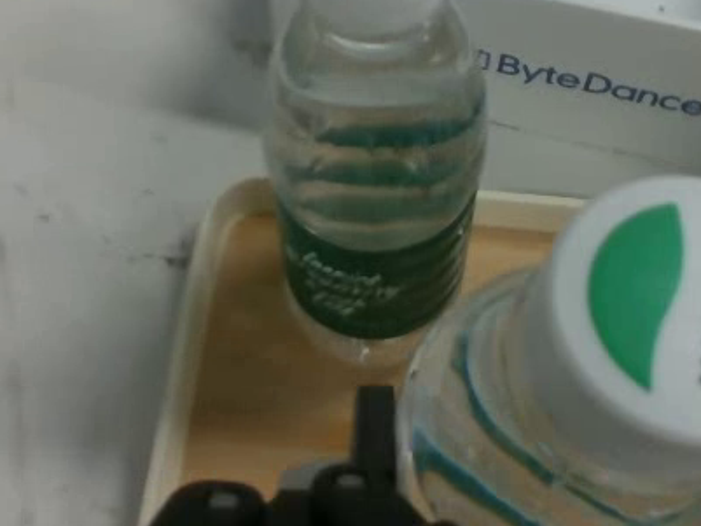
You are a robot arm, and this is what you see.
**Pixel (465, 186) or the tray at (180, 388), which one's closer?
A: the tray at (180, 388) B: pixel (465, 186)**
B

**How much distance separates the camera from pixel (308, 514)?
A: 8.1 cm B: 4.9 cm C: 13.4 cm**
C

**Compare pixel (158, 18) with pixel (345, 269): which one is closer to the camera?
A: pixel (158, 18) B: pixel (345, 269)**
B

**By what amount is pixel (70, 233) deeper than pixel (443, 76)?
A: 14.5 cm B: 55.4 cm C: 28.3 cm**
A

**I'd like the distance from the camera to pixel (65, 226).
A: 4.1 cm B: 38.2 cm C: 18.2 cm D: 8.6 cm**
B

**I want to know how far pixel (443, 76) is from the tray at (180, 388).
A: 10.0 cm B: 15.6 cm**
B

